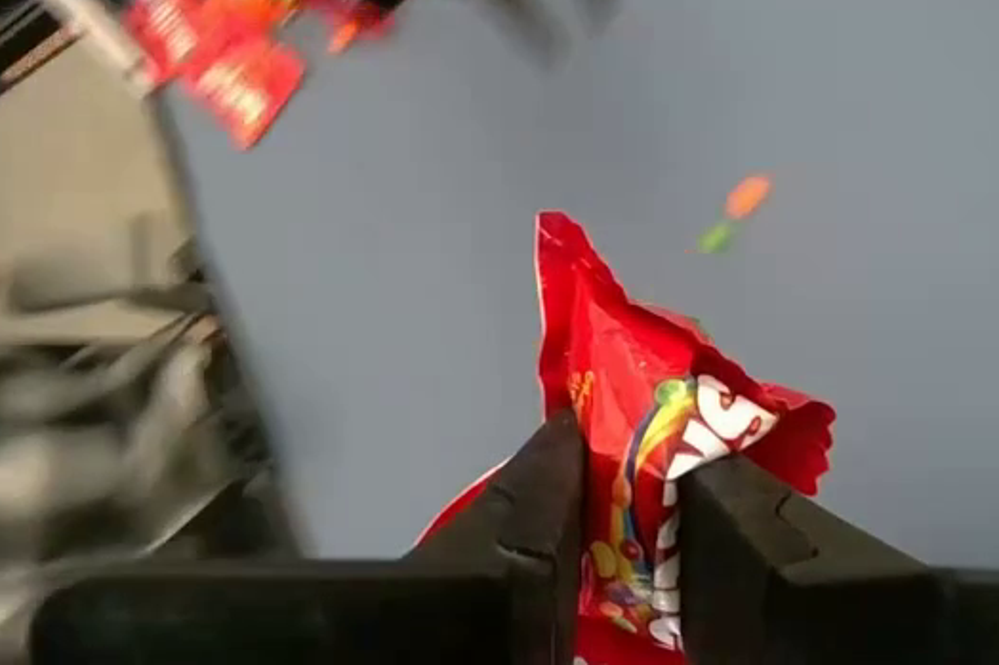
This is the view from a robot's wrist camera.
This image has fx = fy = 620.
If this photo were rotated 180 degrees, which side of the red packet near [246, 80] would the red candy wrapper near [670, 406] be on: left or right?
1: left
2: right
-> 1
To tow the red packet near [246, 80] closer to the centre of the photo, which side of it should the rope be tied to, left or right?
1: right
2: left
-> 1
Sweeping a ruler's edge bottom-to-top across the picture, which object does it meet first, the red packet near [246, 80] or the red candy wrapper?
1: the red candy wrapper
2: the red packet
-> 1
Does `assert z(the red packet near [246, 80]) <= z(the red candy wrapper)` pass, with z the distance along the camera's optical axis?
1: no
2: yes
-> 1
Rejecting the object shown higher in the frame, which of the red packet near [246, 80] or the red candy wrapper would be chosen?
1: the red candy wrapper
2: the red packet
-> 1
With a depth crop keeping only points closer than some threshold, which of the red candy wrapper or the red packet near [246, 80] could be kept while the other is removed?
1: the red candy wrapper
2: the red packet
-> 1
